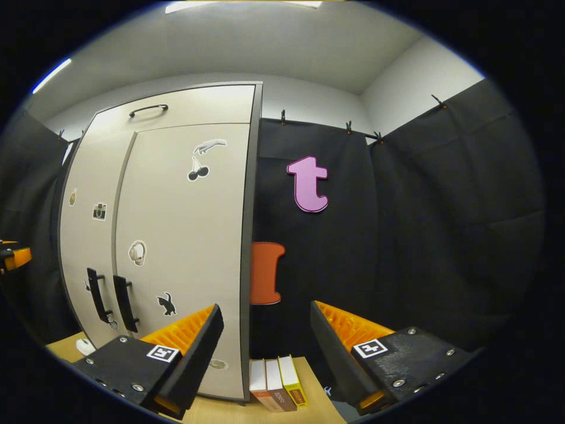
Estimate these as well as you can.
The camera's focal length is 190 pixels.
Input: Distance to the surface at [355, 108] exceeds distance to the surface at [261, 351] by how much (m)?
Output: 1.126
Input: Answer this for the image: the small handle at [148, 109] closer to the camera than the surface at [323, 206]? Yes or no?
Output: yes
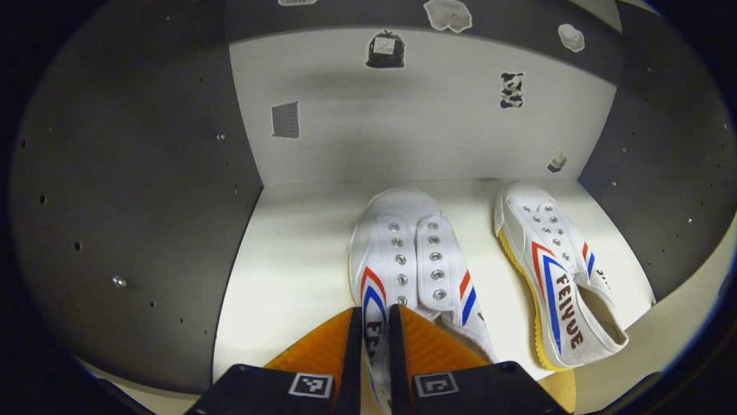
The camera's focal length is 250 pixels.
Input: Answer this for the image: the surface at [558, 163] closer to the camera than the shelf at [290, 265]? Yes or no?
Output: no
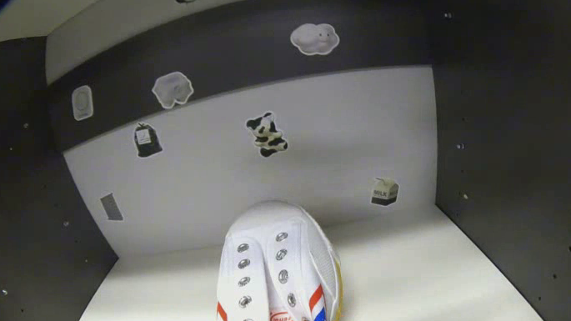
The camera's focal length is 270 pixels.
Input: Answer this for the image: the surface at [94, 168] closer to the camera than the surface at [394, 27]? Yes or no?
Output: no
